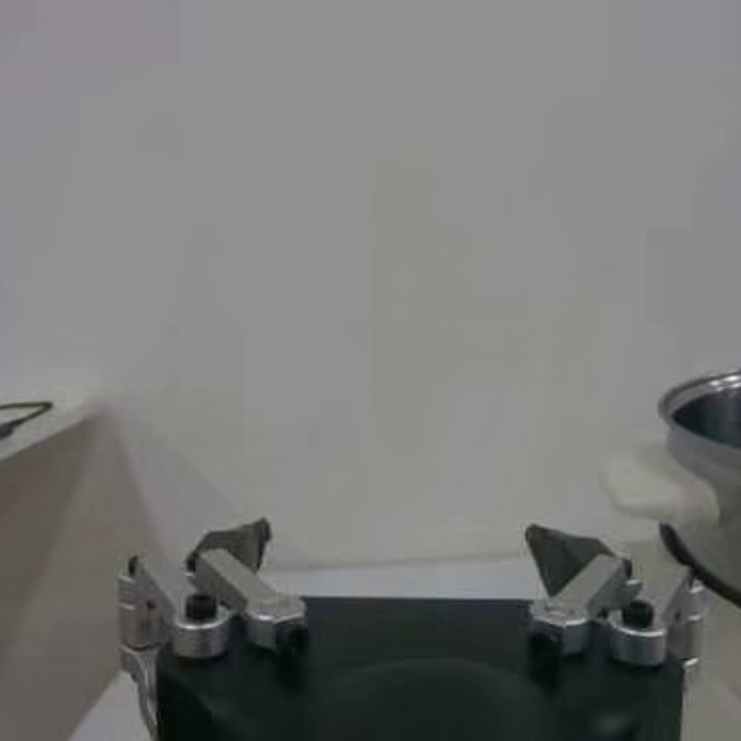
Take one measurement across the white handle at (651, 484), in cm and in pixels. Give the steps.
Actual span: about 4.9 cm
Edge pixels: (603, 484), (707, 484)
Apparent span = 707 - 603 = 104 px
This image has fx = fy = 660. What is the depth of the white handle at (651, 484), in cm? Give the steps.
Depth = focal length * actual span / apparent span = 660 * 4.9 / 104 = 31.1 cm
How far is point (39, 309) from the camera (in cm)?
70.6
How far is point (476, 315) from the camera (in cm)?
66.0
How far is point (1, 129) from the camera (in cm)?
68.1
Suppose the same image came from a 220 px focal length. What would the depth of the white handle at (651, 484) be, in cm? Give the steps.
Depth = focal length * actual span / apparent span = 220 * 4.9 / 104 = 10.4 cm
